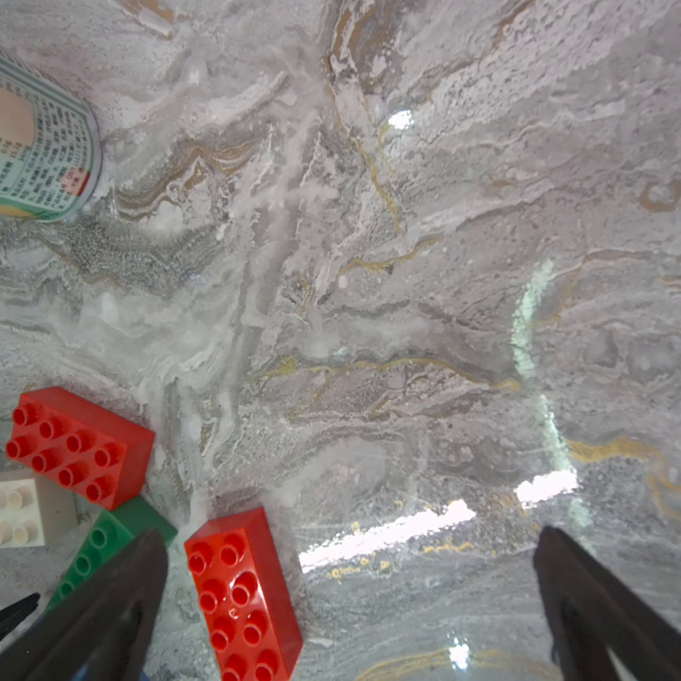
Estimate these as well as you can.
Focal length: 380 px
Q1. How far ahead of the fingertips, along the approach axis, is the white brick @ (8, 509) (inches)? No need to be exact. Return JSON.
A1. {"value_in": 3}

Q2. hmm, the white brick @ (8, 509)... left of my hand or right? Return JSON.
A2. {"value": "left"}

